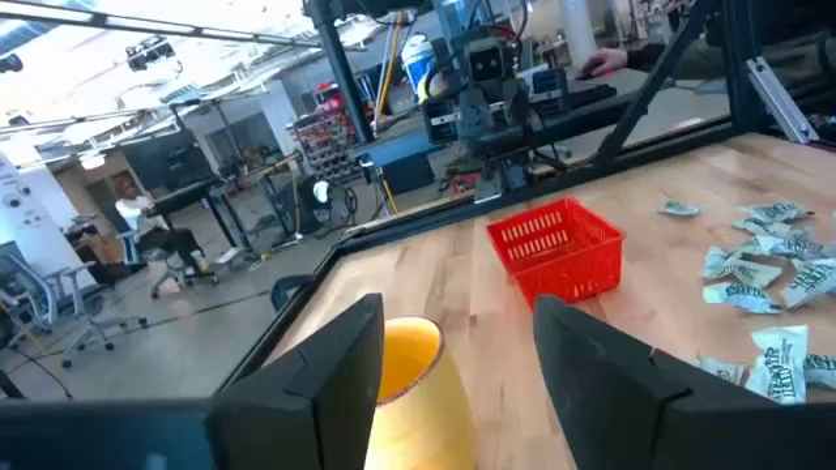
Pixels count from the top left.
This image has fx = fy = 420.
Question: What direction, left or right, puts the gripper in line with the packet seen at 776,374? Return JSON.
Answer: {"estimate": "right"}

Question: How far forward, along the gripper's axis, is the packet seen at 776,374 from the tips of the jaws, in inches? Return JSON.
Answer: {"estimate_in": 3.8}

